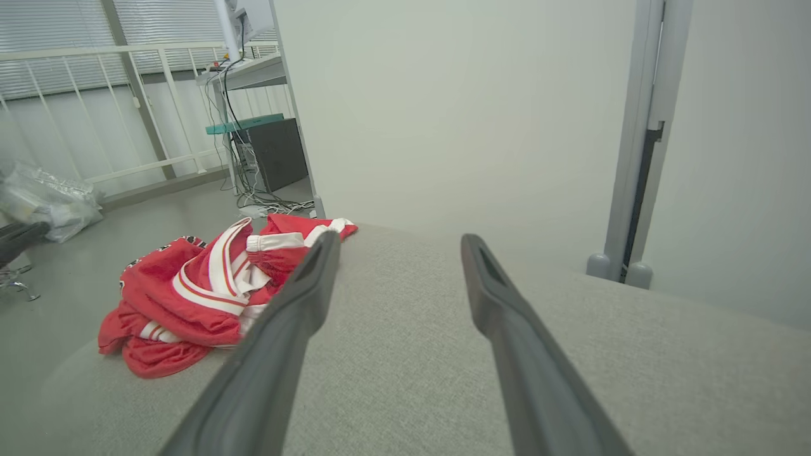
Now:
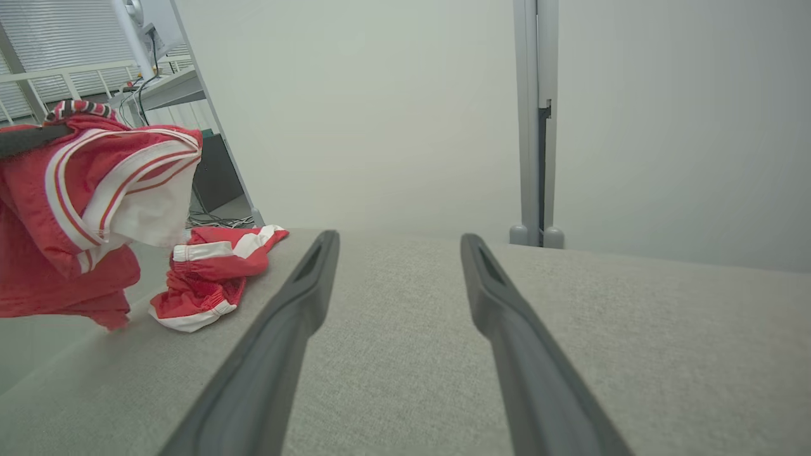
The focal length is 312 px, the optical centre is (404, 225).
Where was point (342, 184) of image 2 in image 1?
[408, 184]
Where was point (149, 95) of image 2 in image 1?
[233, 76]
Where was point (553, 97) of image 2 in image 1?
[667, 120]
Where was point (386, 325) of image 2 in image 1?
[473, 356]
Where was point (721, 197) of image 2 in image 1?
out of view
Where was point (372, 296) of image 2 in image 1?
[454, 318]
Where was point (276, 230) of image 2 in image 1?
[346, 225]
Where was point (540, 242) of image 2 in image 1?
[621, 277]
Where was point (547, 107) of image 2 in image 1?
[658, 130]
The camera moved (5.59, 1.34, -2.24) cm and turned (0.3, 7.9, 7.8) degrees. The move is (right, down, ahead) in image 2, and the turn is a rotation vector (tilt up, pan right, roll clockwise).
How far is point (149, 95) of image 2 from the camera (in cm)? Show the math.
Same point in image 1: (233, 76)
Lens distortion: too large to triangulate
Estimated depth ≈ 145.4 cm
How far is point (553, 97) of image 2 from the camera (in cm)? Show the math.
Same point in image 1: (667, 120)
Lens distortion: too large to triangulate
Estimated depth ≈ 56.7 cm
